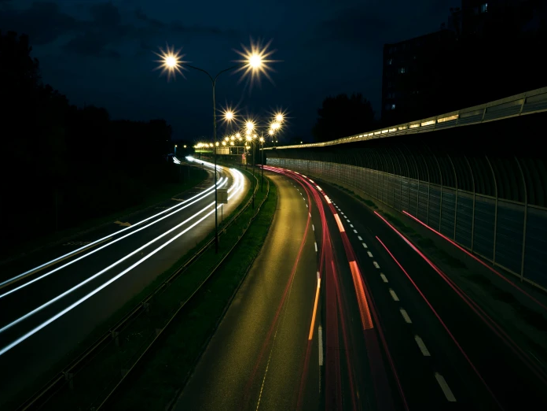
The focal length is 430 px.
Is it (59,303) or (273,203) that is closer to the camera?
(59,303)

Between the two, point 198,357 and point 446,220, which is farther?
point 446,220

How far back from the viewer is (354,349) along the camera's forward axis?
11760 mm

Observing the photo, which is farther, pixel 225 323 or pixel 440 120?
pixel 440 120

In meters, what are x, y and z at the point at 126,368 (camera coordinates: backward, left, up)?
(-10.76, 3.65, -4.06)

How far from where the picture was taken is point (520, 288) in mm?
14827

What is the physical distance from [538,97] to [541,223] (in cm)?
468

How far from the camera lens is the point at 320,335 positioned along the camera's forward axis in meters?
12.8

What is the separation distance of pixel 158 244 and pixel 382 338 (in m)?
18.5

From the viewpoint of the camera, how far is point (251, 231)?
30634mm

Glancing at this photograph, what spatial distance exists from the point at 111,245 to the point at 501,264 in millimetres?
21759

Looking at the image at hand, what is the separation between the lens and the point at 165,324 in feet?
43.7

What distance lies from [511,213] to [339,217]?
2112cm

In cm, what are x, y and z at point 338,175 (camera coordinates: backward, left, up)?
(-6573, -984, 447)

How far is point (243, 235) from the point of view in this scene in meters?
27.9

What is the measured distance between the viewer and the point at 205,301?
51.4ft

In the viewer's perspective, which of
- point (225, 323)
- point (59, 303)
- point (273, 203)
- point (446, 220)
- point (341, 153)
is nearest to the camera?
point (225, 323)

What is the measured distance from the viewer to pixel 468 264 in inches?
771

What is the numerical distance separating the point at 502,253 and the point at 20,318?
17.8 metres

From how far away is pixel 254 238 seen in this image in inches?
1092

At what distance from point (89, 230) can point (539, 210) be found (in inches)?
1155

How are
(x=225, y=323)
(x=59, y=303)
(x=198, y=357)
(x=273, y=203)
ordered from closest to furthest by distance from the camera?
1. (x=198, y=357)
2. (x=225, y=323)
3. (x=59, y=303)
4. (x=273, y=203)

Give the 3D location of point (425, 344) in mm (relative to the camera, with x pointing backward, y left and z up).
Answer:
(-12035, -4221, -3849)
